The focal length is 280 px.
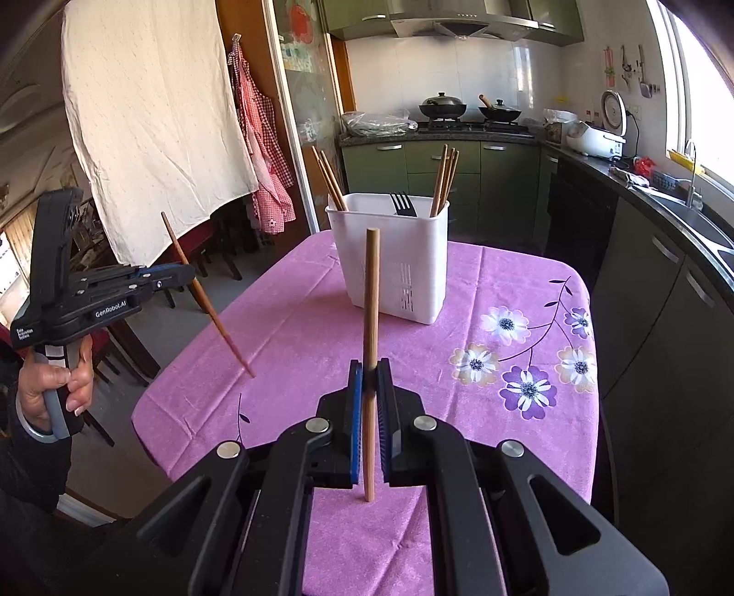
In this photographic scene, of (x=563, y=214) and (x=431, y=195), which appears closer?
(x=563, y=214)

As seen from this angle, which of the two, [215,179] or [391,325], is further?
[215,179]

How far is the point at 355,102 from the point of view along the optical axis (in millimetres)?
1807

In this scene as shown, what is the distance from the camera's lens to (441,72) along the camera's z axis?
1.519m

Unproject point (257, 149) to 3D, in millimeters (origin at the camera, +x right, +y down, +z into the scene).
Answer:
(-482, -692, 1074)

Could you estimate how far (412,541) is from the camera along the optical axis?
0.577 feet

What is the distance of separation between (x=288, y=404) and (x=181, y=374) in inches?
7.94

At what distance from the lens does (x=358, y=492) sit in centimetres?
22.1

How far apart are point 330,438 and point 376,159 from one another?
71.24 inches

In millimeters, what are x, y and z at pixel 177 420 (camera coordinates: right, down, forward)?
(-254, 160, 299)

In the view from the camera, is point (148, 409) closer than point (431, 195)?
Yes

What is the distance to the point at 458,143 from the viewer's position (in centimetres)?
143.3

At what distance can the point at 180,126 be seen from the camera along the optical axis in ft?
2.623

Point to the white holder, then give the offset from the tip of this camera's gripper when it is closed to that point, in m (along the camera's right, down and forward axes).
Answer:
[389, 256], offset (0.028, -0.090, 0.199)

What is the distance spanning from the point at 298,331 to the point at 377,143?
1553 millimetres

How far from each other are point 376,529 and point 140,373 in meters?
1.798

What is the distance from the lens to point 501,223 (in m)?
1.707

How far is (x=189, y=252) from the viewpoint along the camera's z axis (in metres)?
1.558
